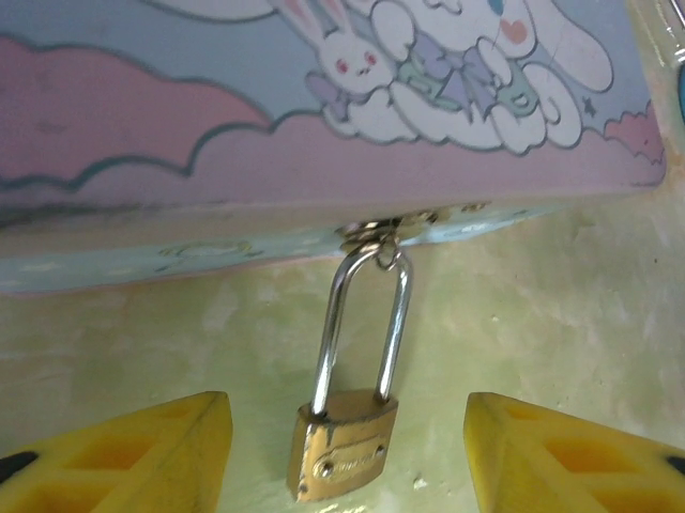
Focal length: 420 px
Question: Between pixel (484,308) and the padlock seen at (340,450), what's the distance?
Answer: around 0.095 m

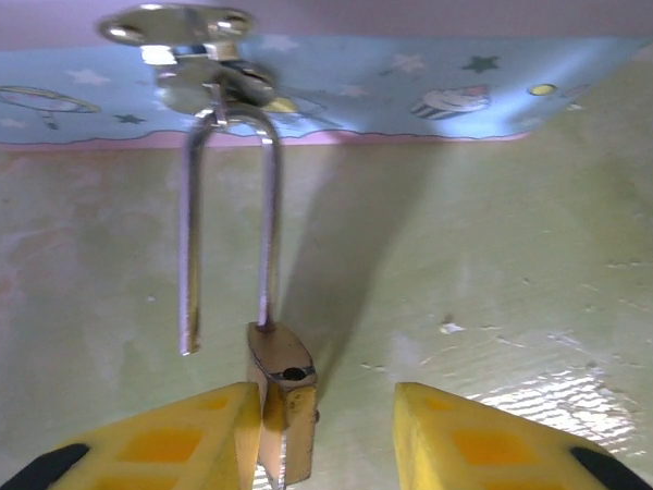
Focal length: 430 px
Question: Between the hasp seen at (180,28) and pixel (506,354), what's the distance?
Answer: around 0.112 m

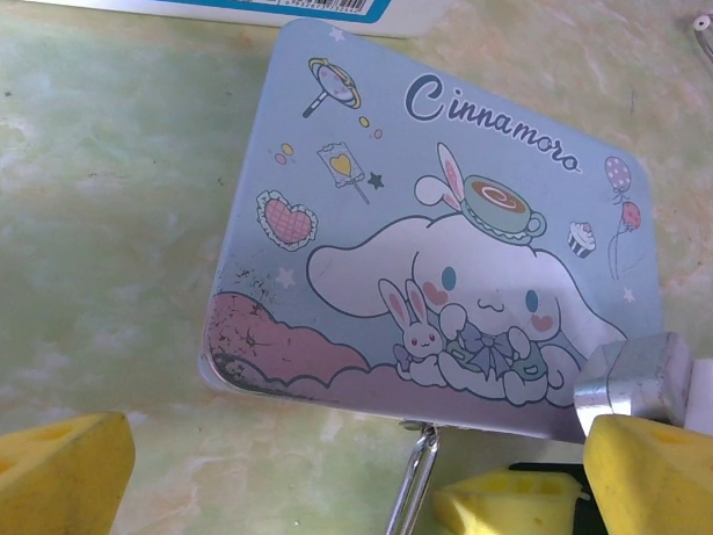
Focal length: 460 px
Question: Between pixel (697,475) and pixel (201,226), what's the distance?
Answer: around 0.185 m

